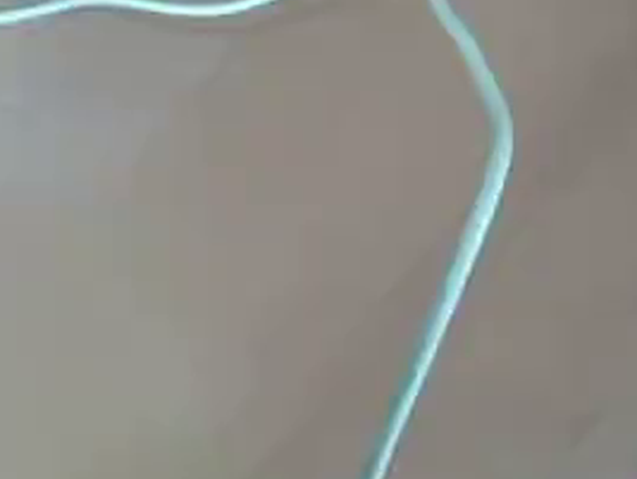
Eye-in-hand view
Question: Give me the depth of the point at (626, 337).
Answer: 44.1 centimetres

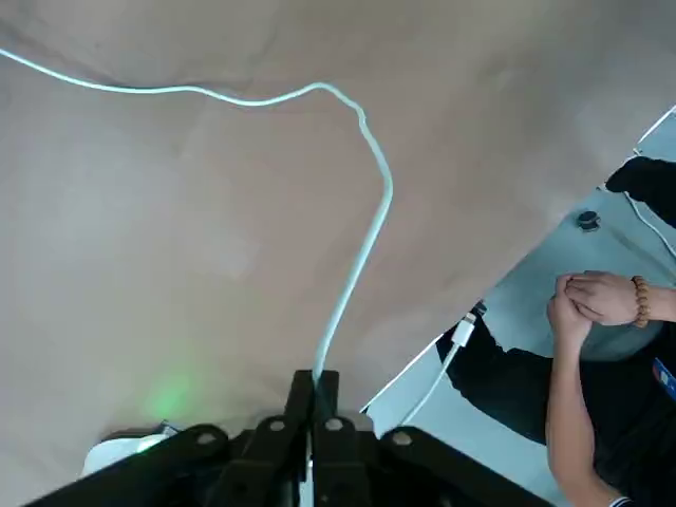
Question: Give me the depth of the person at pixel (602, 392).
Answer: 86.8 centimetres

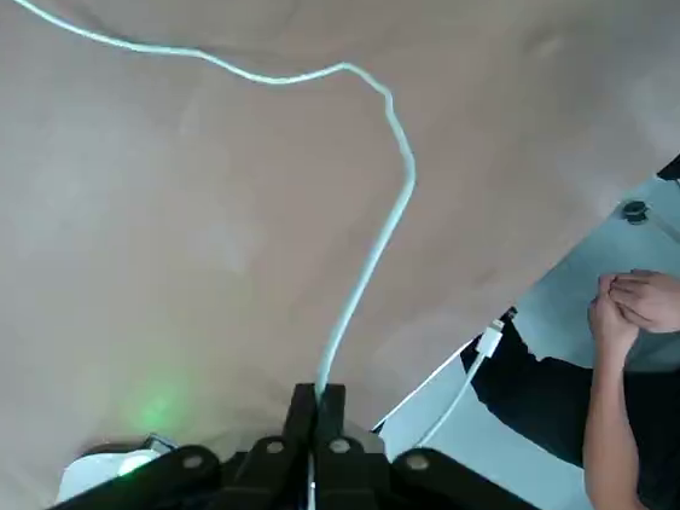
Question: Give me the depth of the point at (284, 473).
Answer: 10.1 centimetres

